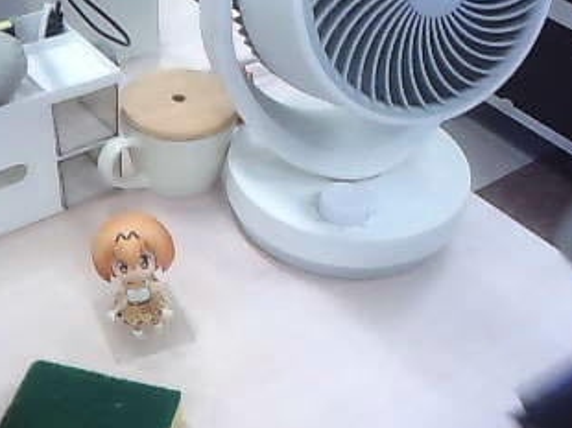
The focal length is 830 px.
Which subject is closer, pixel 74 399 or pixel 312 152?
pixel 74 399

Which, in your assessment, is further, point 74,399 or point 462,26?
point 462,26

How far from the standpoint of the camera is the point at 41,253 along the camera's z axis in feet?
2.207

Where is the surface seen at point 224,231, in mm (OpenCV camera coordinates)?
(-53, 15, 713)

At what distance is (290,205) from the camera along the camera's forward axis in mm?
665

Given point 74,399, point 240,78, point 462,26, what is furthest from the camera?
point 240,78

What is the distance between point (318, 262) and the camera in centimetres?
66.4

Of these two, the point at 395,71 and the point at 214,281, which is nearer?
the point at 395,71

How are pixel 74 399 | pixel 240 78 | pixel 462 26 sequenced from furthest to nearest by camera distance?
pixel 240 78, pixel 462 26, pixel 74 399

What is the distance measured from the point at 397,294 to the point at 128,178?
0.813 feet

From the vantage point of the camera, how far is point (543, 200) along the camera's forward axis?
6.784 ft

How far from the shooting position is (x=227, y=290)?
0.659 meters

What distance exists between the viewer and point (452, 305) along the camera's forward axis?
67.1 centimetres

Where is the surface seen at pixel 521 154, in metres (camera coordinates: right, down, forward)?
(0.605, -0.155, 2.213)

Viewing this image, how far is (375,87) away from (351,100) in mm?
22

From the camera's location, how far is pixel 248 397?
58.3 cm

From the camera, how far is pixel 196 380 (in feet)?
1.930

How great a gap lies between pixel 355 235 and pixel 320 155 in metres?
0.074

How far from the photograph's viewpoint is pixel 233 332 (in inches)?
24.68

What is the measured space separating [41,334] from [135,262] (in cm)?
10.7

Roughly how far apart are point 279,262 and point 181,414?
0.556ft

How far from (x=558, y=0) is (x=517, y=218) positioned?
50.1 centimetres

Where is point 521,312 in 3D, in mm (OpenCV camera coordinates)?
(184, 78, 671)
